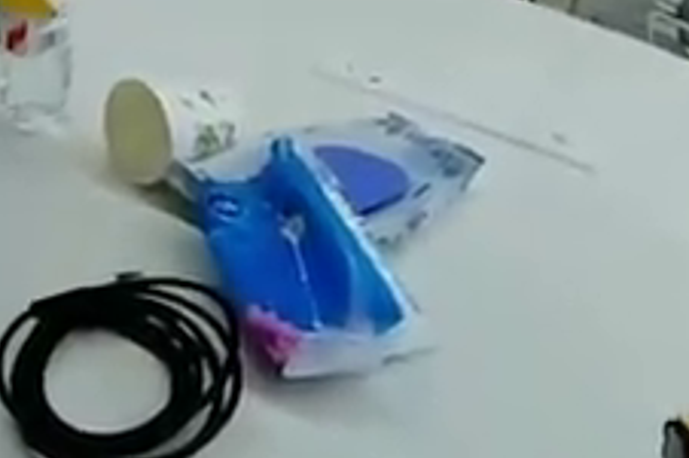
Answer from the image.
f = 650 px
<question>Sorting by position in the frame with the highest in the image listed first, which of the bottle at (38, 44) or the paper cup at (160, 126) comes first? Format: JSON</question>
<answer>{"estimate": "the bottle"}</answer>
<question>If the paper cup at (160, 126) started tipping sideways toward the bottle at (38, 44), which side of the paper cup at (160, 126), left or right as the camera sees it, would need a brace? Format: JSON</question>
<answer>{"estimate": "left"}</answer>
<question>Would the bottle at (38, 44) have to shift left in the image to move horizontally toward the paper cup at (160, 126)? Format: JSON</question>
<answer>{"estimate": "no"}</answer>
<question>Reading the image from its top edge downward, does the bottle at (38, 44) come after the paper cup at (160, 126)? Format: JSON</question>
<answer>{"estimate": "no"}</answer>
